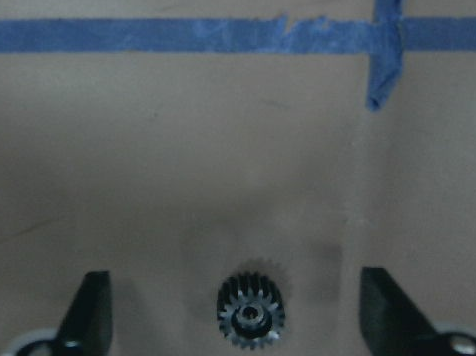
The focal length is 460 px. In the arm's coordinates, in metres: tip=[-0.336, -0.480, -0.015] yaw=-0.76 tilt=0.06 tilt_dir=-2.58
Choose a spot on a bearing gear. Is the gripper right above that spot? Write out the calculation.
Bearing gear: pixel (250, 313)
Spot straight below the gripper: (233, 284)
Error right in the image: about 0.005 m
Error up in the image: about -0.005 m
Image right, in the arm's axes = (cos(yaw), sin(yaw)) = (cos(-0.76), sin(-0.76)) = (0.725, -0.689)
Image up, in the arm's axes = (-sin(yaw), cos(yaw)) = (0.689, 0.725)
Move = error right * image right + error up * image up = 0.005 * (0.725, -0.689) + (-0.005) * (0.689, 0.725) = (0.000, -0.007) m
Goal = tip + move = (-0.336, -0.480) + (0.000, -0.007) = (-0.336, -0.487) m
Length of the move = sqrt(0.000^2 + (-0.007)^2) = 0.007 m
Lined up (within 0.02 m)? 0.007 < 0.02, so yes
